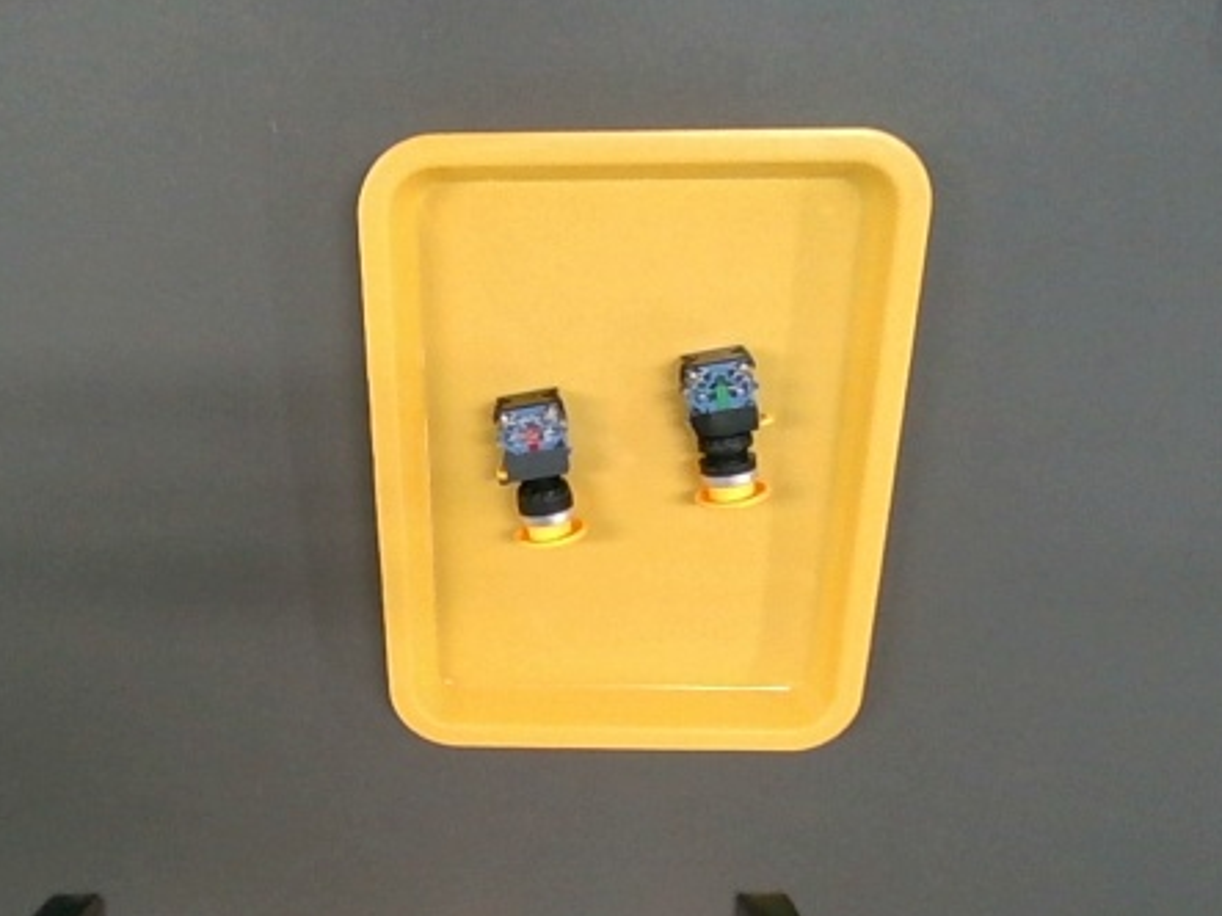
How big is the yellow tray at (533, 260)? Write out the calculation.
Physical size: about 32.9 cm
Opposite edges: (644, 133), (644, 746)
Size in pixels = 746 - 133 = 613 px
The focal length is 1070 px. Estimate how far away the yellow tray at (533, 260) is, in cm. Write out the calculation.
Distance from the camera = focal length * physical size / size in pixels = 1070 * 32.9 / 613 = 57.4 cm
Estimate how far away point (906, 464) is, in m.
0.566
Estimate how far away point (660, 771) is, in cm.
65.4
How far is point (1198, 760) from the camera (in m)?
0.626
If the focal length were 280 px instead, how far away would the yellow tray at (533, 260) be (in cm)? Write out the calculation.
Distance from the camera = focal length * physical size / size in pixels = 280 * 32.9 / 613 = 15.0 cm
